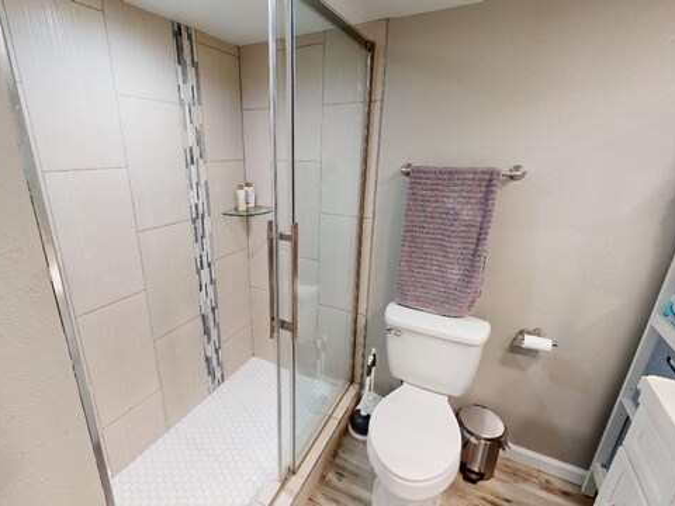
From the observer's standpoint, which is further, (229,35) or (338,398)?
(338,398)

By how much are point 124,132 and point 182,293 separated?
82 cm

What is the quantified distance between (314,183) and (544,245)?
0.99 meters

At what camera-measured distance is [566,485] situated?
64.1 inches

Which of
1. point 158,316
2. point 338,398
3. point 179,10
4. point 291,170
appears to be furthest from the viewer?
point 338,398

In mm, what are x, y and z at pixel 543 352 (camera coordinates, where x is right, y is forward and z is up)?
(891, 1562, -440)

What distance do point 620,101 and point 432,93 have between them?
63 centimetres

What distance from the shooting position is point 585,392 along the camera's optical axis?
1.54 meters

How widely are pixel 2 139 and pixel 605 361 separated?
1.96m

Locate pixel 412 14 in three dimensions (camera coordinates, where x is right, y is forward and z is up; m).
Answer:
(0.30, 1.41, 1.00)

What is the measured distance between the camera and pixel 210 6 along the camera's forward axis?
4.09 feet

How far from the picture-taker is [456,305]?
152 centimetres

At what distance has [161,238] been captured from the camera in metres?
1.47

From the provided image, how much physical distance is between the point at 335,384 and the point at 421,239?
38.7 inches

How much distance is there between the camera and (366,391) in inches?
70.3

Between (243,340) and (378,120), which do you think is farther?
(243,340)

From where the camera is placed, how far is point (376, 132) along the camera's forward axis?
1592mm

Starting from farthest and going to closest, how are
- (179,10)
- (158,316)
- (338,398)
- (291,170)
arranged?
(338,398), (158,316), (179,10), (291,170)

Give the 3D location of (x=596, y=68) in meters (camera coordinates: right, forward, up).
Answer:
(0.89, 1.26, 0.65)

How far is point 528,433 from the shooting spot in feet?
5.50

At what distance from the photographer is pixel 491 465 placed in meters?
1.59

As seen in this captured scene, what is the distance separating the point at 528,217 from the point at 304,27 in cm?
115

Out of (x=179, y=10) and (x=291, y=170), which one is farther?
(x=179, y=10)
